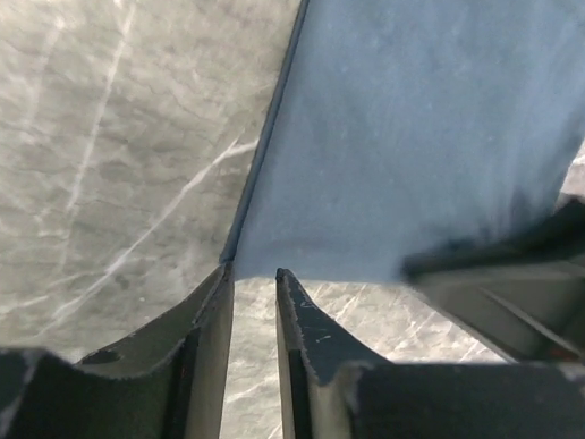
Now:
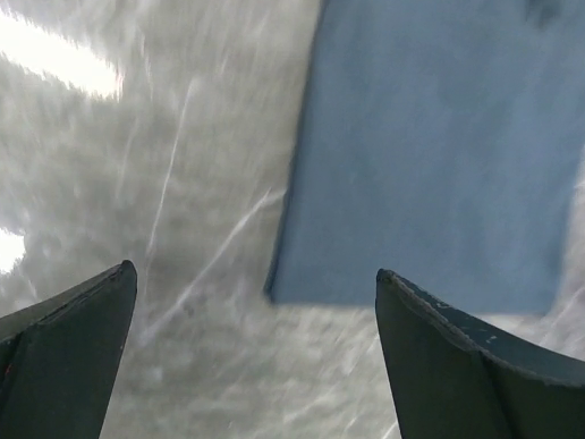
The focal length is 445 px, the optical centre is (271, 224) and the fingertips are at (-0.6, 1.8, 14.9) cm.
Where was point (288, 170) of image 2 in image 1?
[264, 116]
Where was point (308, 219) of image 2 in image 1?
[283, 179]
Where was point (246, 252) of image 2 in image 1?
[202, 212]
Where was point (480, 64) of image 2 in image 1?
[512, 8]
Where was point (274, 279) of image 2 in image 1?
[236, 247]
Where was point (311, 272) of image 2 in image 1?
[278, 242]
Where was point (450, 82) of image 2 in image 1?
[475, 27]
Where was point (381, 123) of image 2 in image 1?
[386, 68]
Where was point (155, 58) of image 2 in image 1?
out of view
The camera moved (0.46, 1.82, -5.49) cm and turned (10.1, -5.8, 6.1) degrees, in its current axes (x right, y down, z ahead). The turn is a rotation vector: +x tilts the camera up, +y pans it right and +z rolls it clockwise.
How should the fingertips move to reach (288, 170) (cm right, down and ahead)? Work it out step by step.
In image 1: (264, 116)
Lens distortion: small
Corrected for the turn = (264, 116) rotated by (-10.1, 5.8, -6.1) degrees = (302, 195)
Shift in y = 195 - 170 = 25 px
Pixels from centre = 195 - 224 = -29 px
Depth = (focal length * move down - pixels from centre * move ahead) / shift = (445 * 1.82 - (-29) * (-5.49)) / 25 = (809.9 - 159.21) / 25 = 650.69 / 25 = 26.0 cm
Right of the camera = (x - centre x) * depth / focal length = (288 - 271) * 26.0 / 445 = 1.0 cm
Down from the camera = (y - centre y) * depth / focal length = (170 - 224) * 26.0 / 445 = -3.2 cm
From the fingertips = (right, down, depth) - fingertips = (1.0, -3.2, 26.0) - (-0.6, 1.8, 14.9) = (1.6, -5.0, 11.1) cm
Between the fingers? no
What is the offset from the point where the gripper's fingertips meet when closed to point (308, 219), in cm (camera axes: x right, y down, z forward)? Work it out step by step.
In image 1: (283, 179)
Lens distortion: small
Corrected for the turn = (283, 179) rotated by (-10.1, 5.8, -6.1) degrees = (328, 254)
Shift in y = 254 - 219 = 35 px
Pixels from centre = 254 - 224 = 30 px
Depth = (focal length * move down - pixels from centre * move ahead) / shift = (445 * 1.82 - 30 * (-5.49)) / 35 = (809.9 - (-164.7)) / 35 = 974.6 / 35 = 27.8 cm
Right of the camera = (x - centre x) * depth / focal length = (308 - 271) * 27.8 / 445 = 2.3 cm
Down from the camera = (y - centre y) * depth / focal length = (219 - 224) * 27.8 / 445 = -0.3 cm
From the fingertips = (right, down, depth) - fingertips = (2.3, -0.3, 27.8) - (-0.6, 1.8, 14.9) = (2.9, -2.1, 12.9) cm
Between the fingers? no
